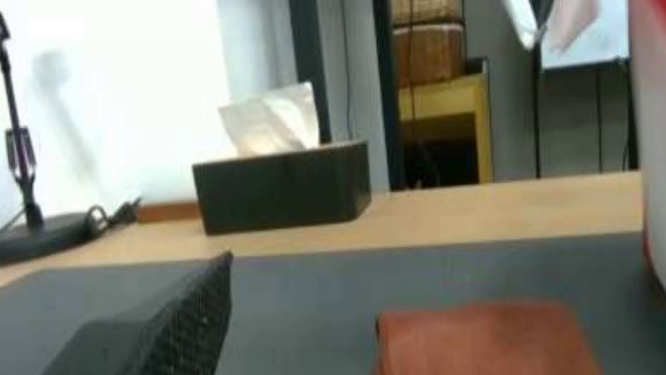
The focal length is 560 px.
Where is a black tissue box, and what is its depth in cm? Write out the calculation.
Pixel: (296, 188)
Endpoints: (199, 202), (368, 178)
Size in the image = sqrt((368 - 199)^2 + (202 - 178)^2) = 171 px
True size: about 24.0 cm
Depth = focal length * true size / size in the image = 560 * 24.0 / 171 = 78.6 cm
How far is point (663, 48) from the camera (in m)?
0.301
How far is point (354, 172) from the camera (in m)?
0.771
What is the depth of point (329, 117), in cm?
103.3
